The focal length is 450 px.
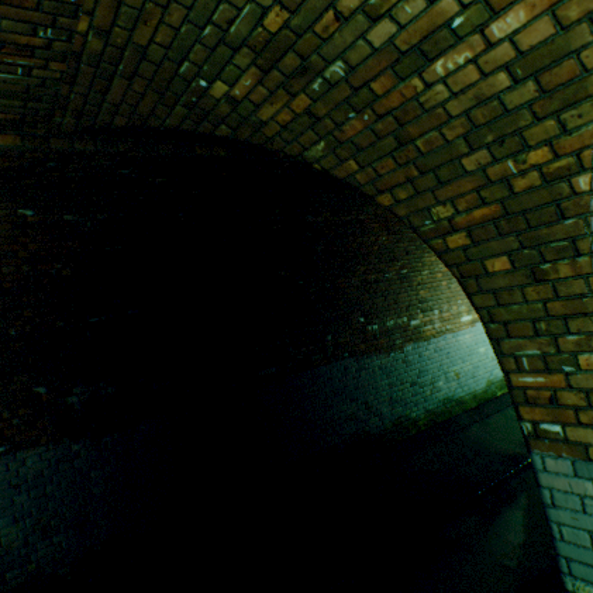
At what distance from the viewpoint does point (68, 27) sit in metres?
2.13

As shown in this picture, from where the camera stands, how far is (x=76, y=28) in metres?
2.15

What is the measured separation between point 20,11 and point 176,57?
71 centimetres

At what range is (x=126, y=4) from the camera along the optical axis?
2013 millimetres

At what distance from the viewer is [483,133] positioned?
2.05m

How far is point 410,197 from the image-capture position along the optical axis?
254 cm

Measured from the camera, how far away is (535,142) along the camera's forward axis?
1.95 metres

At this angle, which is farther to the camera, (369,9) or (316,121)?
(316,121)

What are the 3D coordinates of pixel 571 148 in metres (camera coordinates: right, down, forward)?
(1.15, -0.62, 1.88)

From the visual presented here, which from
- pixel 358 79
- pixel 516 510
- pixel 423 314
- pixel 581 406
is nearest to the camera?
pixel 358 79

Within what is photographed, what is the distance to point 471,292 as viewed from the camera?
2.59 m

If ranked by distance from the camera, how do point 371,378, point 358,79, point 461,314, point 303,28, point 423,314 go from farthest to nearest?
point 461,314 → point 423,314 → point 371,378 → point 358,79 → point 303,28

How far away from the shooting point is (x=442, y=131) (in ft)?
7.07

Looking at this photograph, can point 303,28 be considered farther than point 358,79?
No

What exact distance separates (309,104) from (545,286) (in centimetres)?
154

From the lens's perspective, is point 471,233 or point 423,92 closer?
point 423,92

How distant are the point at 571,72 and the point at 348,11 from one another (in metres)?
0.91

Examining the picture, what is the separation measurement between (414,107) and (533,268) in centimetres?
99

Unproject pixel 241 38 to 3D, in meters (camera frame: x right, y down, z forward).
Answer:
(-0.27, -1.26, 2.14)

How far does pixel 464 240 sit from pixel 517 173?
18.9 inches

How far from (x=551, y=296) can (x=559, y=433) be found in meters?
0.73

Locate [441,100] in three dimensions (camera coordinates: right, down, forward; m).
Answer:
(0.67, -0.90, 2.05)

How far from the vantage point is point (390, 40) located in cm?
192
